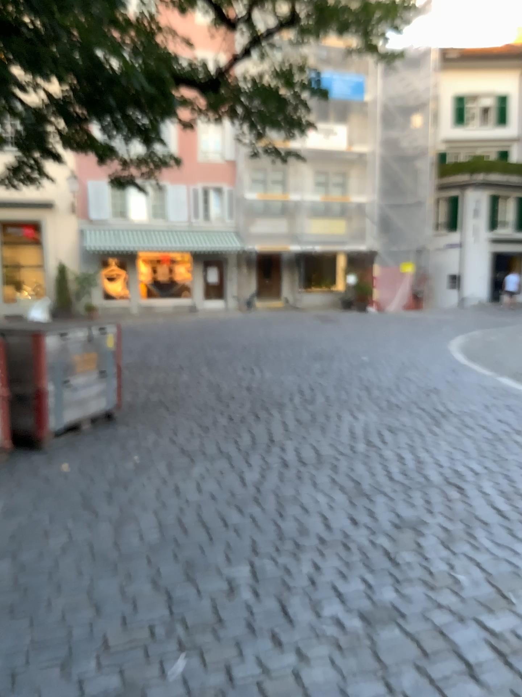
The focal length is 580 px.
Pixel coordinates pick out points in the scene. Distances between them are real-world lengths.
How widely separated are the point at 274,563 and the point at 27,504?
5.67ft

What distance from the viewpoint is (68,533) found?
3.26 m

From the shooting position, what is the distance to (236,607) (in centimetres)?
250

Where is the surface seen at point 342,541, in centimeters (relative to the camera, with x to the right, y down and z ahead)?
(44, 108, 313)

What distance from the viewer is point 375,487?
13.0 ft

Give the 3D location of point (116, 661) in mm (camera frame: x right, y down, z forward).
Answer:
(-527, 1180, 2148)

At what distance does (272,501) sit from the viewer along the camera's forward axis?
12.3 feet

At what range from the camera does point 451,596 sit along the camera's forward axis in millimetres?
2566

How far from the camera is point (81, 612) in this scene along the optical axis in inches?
97.4

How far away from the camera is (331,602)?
8.30 ft

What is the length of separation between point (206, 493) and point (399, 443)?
6.21ft

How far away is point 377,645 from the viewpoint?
2223 mm

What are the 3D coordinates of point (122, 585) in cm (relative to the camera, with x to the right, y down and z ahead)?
(-64, 113, 270)

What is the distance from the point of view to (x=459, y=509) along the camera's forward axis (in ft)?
11.7

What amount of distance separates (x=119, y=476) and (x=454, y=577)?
242 centimetres
